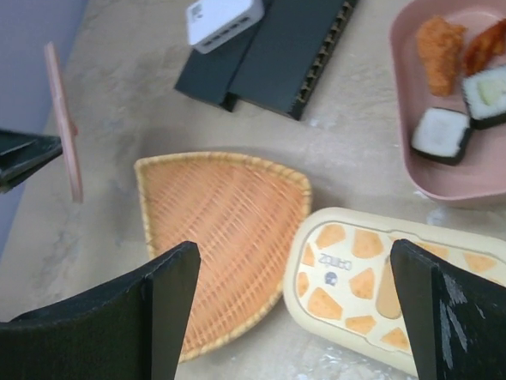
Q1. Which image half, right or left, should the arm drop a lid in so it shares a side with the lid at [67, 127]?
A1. Left.

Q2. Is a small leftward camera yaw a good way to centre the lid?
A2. Yes.

